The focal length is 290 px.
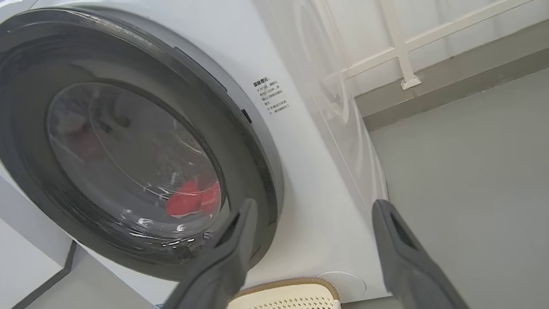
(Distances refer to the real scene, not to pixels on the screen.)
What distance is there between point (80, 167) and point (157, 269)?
0.791 ft

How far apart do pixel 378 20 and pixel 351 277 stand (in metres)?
1.091

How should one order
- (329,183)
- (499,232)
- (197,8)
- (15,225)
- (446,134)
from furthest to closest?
(15,225) > (446,134) > (499,232) > (329,183) > (197,8)

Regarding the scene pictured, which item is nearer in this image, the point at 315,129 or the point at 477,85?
the point at 315,129

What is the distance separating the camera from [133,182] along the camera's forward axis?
633 mm

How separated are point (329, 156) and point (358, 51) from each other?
3.426 ft

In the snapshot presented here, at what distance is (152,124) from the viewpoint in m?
0.537

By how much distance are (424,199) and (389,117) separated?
20.77 inches

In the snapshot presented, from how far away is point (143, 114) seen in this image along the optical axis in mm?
525

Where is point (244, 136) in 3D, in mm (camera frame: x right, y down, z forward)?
(-36, -21, 367)

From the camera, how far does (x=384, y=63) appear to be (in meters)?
1.308

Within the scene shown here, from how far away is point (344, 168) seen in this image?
456 millimetres

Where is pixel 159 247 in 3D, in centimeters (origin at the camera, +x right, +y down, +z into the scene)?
(-22.7, 18.3, 58.4)

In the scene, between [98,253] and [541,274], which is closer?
[541,274]

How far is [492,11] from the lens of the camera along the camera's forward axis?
104.7cm

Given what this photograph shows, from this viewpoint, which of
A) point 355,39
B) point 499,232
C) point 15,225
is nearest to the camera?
point 499,232

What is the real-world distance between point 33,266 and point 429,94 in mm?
2146

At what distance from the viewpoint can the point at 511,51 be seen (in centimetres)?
103.6

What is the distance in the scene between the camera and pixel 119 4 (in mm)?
375

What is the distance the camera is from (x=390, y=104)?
1.189m

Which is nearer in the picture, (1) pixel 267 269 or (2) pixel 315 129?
(2) pixel 315 129

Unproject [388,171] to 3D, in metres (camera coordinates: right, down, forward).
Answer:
(0.380, 0.055, 0.948)

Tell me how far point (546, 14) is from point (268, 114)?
4.565 ft
